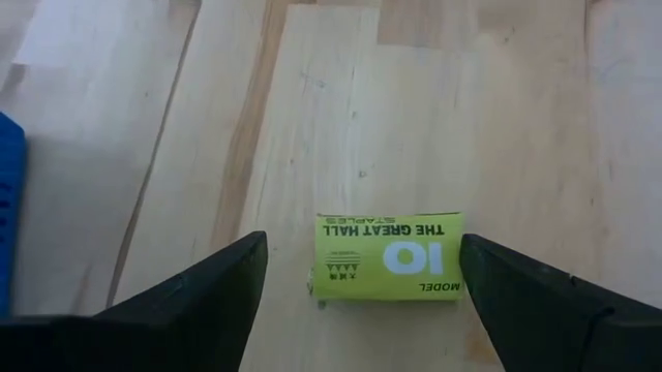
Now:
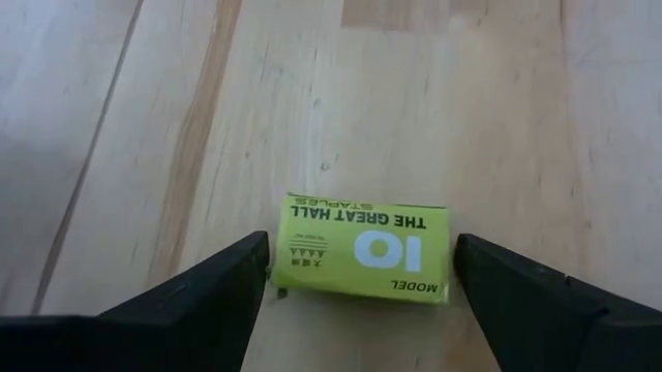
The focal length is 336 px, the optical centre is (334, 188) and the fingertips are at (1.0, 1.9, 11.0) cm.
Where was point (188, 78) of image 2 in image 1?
[238, 90]
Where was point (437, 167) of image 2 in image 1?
[460, 178]
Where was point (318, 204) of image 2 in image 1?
[346, 222]
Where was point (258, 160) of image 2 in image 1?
[301, 167]
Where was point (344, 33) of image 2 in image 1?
[380, 50]
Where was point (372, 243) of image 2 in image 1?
[399, 252]
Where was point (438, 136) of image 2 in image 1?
[462, 148]
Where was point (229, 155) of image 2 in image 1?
[275, 162]
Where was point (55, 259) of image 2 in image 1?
[125, 256]
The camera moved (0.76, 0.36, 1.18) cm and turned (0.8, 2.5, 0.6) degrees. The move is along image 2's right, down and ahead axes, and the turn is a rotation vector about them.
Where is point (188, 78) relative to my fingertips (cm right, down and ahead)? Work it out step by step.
In image 1: (238, 90)
Lens distortion: small
Corrected for the turn = (238, 90) rotated by (-0.8, -2.5, -0.6) degrees = (221, 95)
Disparity in x = 221 - 188 = 33 px
Pixels from centre = 221 - 334 = -113 px
Depth = (focal length * move right - pixels from centre * move ahead) / disparity = (336 * 0.76 - (-113) * 1.18) / 33 = (255.36 - (-133.34)) / 33 = 388.7 / 33 = 11.8 cm
Right of the camera = (x - centre x) * depth / focal length = (188 - 334) * 11.8 / 336 = -5.1 cm
Down from the camera = (y - centre y) * depth / focal length = (78 - 188) * 11.8 / 336 = -3.9 cm
From the fingertips = (right, down, depth) - fingertips = (-5.1, -3.9, 11.8) - (1.0, 1.9, 11.0) = (-6.1, -5.8, 0.8) cm
Between the fingers? no
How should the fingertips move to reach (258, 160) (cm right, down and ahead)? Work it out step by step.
In image 1: (301, 167)
Lens distortion: small
Corrected for the turn = (301, 167) rotated by (-0.8, -2.5, -0.6) degrees = (286, 172)
Disparity in x = 286 - 258 = 28 px
Pixels from centre = 286 - 334 = -48 px
Depth = (focal length * move right - pixels from centre * move ahead) / disparity = (336 * 0.76 - (-48) * 1.18) / 28 = (255.36 - (-56.64)) / 28 = 312 / 28 = 11.1 cm
Right of the camera = (x - centre x) * depth / focal length = (258 - 334) * 11.1 / 336 = -2.5 cm
Down from the camera = (y - centre y) * depth / focal length = (160 - 188) * 11.1 / 336 = -0.9 cm
From the fingertips = (right, down, depth) - fingertips = (-2.5, -0.9, 11.1) - (1.0, 1.9, 11.0) = (-3.5, -2.8, 0.1) cm
Between the fingers? no
